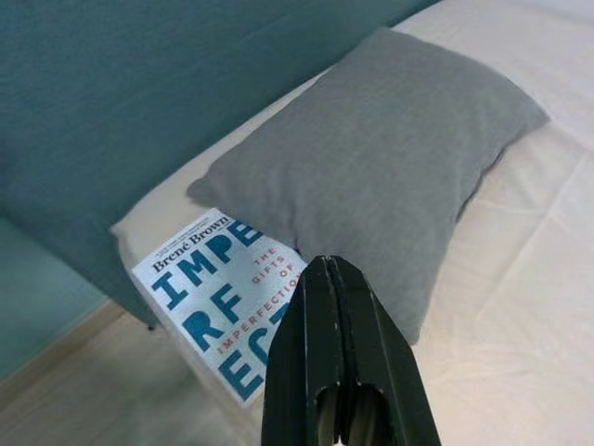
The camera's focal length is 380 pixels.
Less than 640 mm from the camera: is that where the pillow at (390, 157) is? (yes/no)
Answer: yes
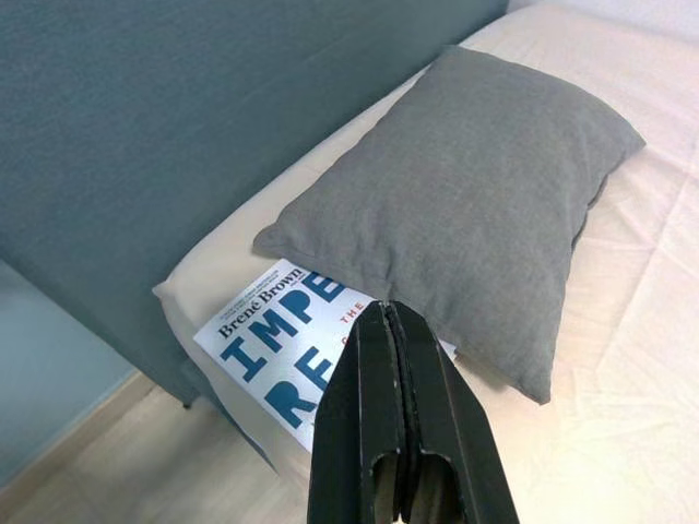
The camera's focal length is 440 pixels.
Less than 800 mm from the camera: is that where the pillow at (482, 197) is? (yes/no)
Answer: yes
